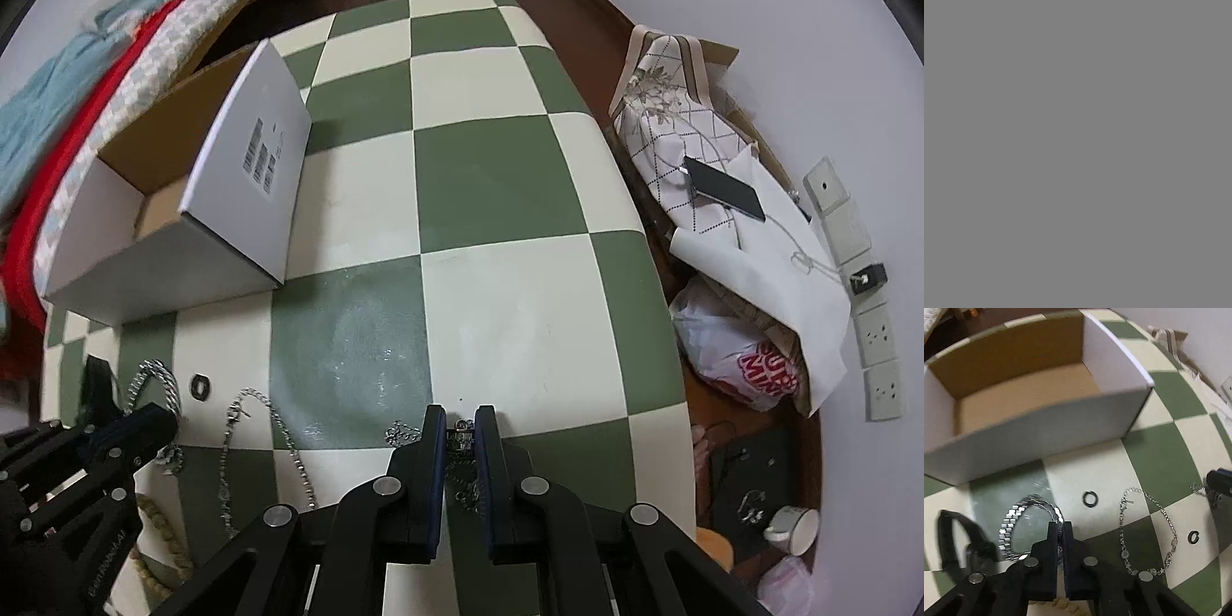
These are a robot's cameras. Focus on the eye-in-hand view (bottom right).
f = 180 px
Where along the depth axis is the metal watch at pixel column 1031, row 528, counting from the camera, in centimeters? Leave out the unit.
13.1
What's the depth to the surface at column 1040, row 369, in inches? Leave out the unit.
7.4
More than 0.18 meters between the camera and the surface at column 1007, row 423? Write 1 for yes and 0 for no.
0
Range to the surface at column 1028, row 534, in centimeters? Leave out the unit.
12.9
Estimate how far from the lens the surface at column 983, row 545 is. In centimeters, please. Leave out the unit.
11.1
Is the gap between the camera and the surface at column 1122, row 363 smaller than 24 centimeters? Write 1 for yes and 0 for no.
1
